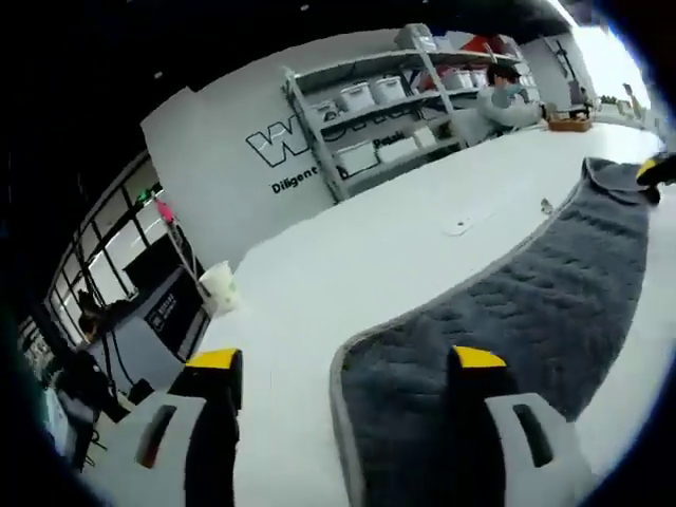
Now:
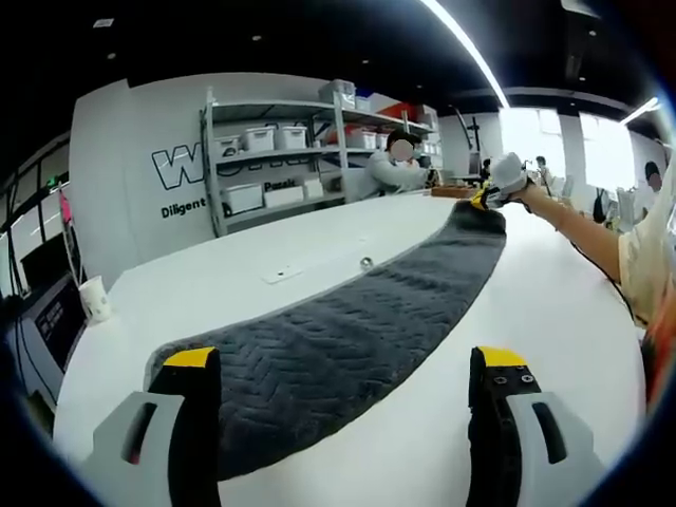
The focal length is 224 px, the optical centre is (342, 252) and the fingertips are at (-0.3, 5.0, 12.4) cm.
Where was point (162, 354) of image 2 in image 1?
[353, 349]
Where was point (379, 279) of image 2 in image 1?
[574, 222]
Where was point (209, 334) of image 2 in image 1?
[421, 309]
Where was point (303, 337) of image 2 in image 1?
[539, 296]
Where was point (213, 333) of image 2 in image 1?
[427, 307]
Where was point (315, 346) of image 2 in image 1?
[556, 307]
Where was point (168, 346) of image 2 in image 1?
[362, 337]
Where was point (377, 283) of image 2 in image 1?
[575, 227]
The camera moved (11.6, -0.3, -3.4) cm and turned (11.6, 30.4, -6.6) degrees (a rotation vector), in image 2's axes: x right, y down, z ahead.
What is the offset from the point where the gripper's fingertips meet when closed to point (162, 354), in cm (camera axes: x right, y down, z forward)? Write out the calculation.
Same point in image 1: (353, 349)
Lens distortion: too large to triangulate
Depth ≈ 17.0 cm
Right of the camera ≈ -20.2 cm
Down from the camera ≈ 11.3 cm
From the fingertips = (right, down, depth) - fingertips = (-20.2, 11.3, 17.0) - (-0.3, 5.0, 12.4) = (-19.9, 6.3, 4.6) cm
Between the fingers? no
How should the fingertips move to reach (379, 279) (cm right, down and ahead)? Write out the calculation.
Same point in image 1: (574, 222)
Lens distortion: too large to triangulate
Depth ≈ 32.8 cm
Right of the camera ≈ 5.6 cm
Down from the camera ≈ 3.9 cm
From the fingertips = (right, down, depth) - fingertips = (5.6, 3.9, 32.8) - (-0.3, 5.0, 12.4) = (5.9, -1.1, 20.4) cm
Between the fingers? no
